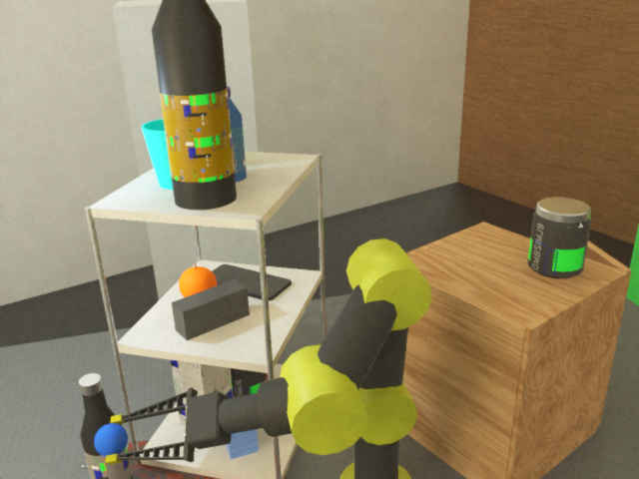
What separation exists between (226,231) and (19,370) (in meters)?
1.270

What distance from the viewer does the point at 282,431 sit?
71.4cm

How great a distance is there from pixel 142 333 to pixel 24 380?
46.7cm

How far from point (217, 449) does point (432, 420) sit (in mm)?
373

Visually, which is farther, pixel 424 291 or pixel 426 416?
pixel 426 416

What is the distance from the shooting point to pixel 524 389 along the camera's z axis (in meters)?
0.849

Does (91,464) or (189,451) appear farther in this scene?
(91,464)

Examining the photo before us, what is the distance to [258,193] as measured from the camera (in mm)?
883

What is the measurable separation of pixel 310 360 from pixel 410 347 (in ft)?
1.108

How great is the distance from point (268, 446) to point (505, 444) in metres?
0.399

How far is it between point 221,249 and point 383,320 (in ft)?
6.062

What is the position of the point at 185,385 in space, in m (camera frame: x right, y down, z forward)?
(-0.234, 0.255, 1.055)

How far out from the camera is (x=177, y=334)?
3.157ft

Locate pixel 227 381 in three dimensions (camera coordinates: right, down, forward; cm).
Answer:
(-16.7, 25.7, 109.2)

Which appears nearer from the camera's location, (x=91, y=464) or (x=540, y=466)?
(x=91, y=464)

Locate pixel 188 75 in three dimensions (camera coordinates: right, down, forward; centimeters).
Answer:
(-16.3, -20.4, 75.3)

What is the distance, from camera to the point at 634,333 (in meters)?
1.357

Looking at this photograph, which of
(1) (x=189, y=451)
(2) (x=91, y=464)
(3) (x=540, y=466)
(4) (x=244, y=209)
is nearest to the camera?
(1) (x=189, y=451)

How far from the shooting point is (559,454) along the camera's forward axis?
100.5 centimetres

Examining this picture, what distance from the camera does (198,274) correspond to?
3.368 feet

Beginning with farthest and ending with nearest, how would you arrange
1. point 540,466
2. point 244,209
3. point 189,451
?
point 540,466, point 244,209, point 189,451

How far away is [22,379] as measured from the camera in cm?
126.6

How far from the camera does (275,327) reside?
0.973 metres
